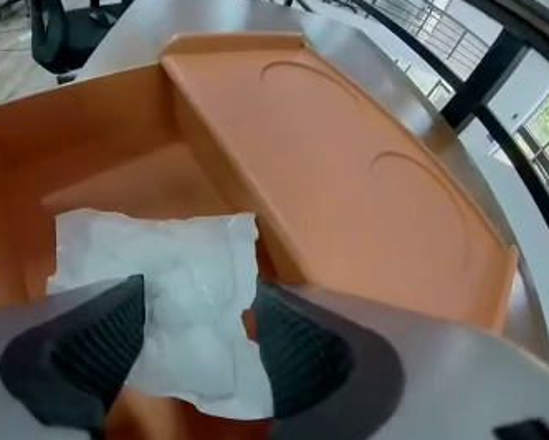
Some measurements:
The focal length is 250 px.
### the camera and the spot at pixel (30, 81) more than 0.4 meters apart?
yes

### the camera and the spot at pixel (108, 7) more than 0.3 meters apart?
yes

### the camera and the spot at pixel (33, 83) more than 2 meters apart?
no

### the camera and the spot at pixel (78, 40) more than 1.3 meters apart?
no

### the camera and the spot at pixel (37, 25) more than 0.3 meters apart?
yes

